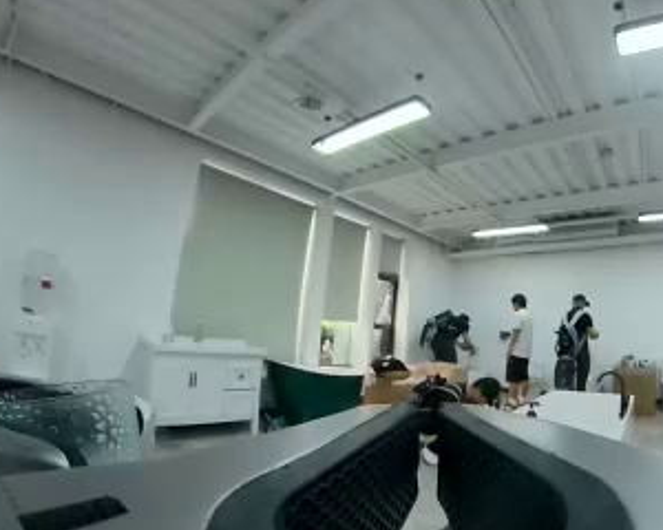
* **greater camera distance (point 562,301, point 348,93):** Point 562,301.
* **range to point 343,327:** 470 cm.
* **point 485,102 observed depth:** 226 cm.
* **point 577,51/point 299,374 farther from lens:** Point 299,374.
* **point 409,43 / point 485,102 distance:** 84 cm.
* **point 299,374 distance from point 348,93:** 263 cm.
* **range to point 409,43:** 186 cm.
